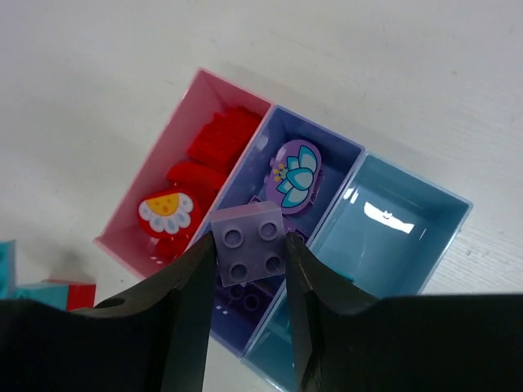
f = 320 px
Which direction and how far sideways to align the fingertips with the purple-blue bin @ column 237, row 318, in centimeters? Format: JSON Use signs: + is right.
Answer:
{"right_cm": -1.6}
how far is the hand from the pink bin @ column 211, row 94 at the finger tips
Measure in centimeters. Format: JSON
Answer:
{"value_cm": 18.3}
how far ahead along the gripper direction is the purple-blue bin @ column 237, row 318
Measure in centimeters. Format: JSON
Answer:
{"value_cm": 1.2}
